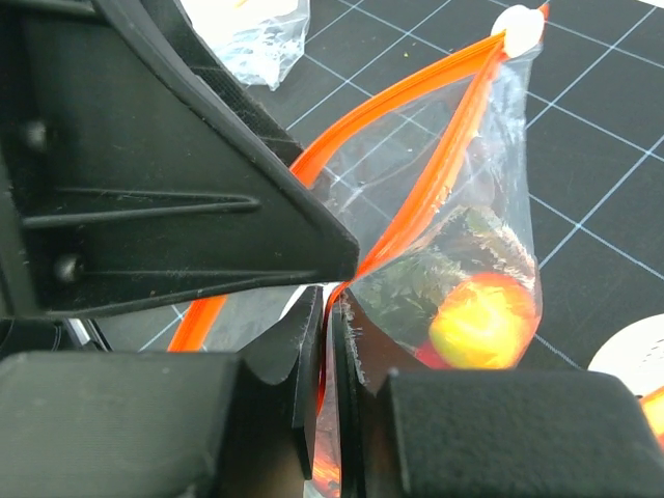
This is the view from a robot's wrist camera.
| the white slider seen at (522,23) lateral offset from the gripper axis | Right 7.1 cm |
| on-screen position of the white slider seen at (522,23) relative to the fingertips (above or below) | Above |
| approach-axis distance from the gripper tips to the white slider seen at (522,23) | 7.5 cm |
